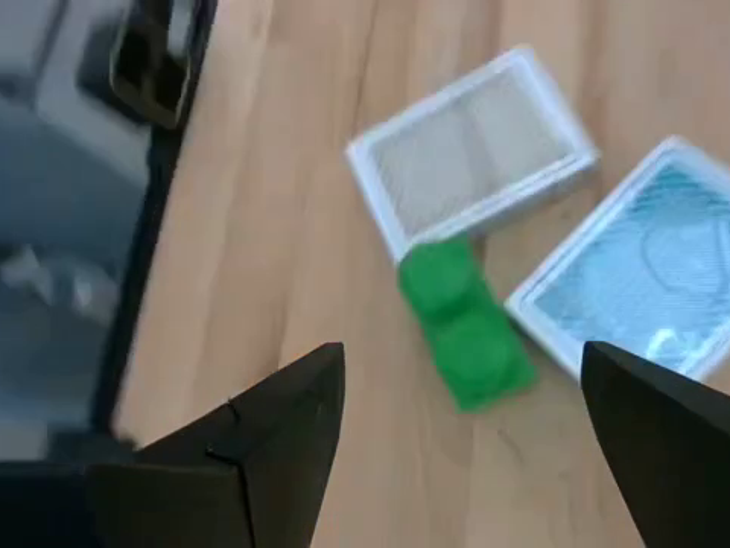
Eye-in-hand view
- Which is nearer to the camera, would you say: the surface at x=712, y=245 or the surface at x=72, y=454? Use a full sentence.
- Between the surface at x=712, y=245 and the surface at x=72, y=454, the lens is nearest to the surface at x=712, y=245.
- Which is nearer to the camera, would you say: the surface at x=710, y=139 or the surface at x=338, y=398? Use a full sentence.
- Between the surface at x=710, y=139 and the surface at x=338, y=398, the lens is nearest to the surface at x=338, y=398.
- Which is nearer to the camera, would you say: the surface at x=318, y=201 or the surface at x=193, y=169? Use a full sentence.
- Between the surface at x=318, y=201 and the surface at x=193, y=169, the lens is nearest to the surface at x=318, y=201.
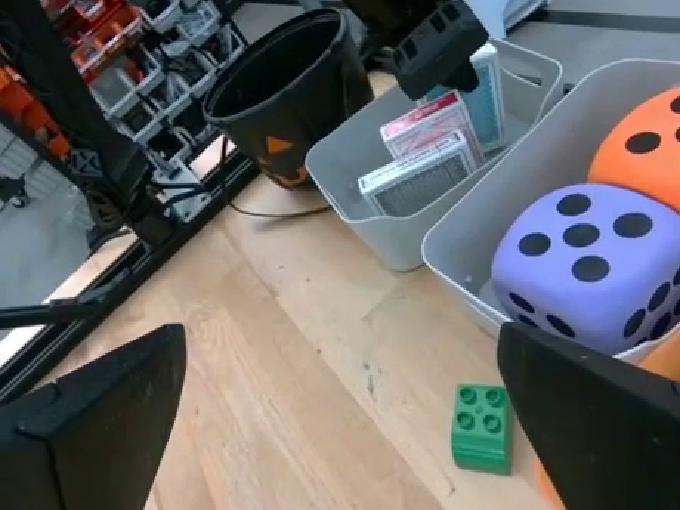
- Which is nearer to the camera, would you say: the surface at x=120, y=53 or the surface at x=402, y=457? Use a full sentence.
- Between the surface at x=120, y=53 and the surface at x=402, y=457, the lens is nearest to the surface at x=402, y=457.
- Which is nearer to the camera, would you say: the surface at x=566, y=36 or the surface at x=402, y=173? Use a full sentence.
- Between the surface at x=566, y=36 and the surface at x=402, y=173, the lens is nearest to the surface at x=402, y=173.
- Which is nearer to the camera, would you say: the surface at x=586, y=53 or the surface at x=110, y=308? Use a full sentence.
- Between the surface at x=586, y=53 and the surface at x=110, y=308, the lens is nearest to the surface at x=110, y=308.
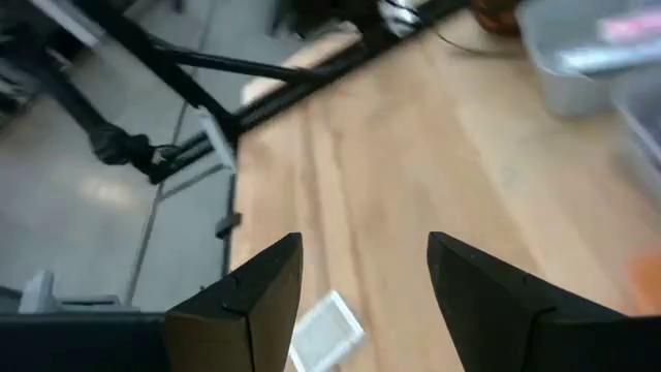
- Which is nearer to the camera, would you say: the surface at x=10, y=224 or the surface at x=130, y=271? Use a full sentence.
- Between the surface at x=10, y=224 and the surface at x=130, y=271, the lens is nearest to the surface at x=130, y=271.
- Which is nearer to the camera, would you say: the surface at x=196, y=280 or the surface at x=334, y=323? Use a full sentence.
- Between the surface at x=196, y=280 and the surface at x=334, y=323, the lens is nearest to the surface at x=334, y=323.
- Which is nearer to the camera, would you say: the surface at x=617, y=210 or the surface at x=476, y=128? Use a full sentence.
- Between the surface at x=617, y=210 and the surface at x=476, y=128, the lens is nearest to the surface at x=617, y=210.
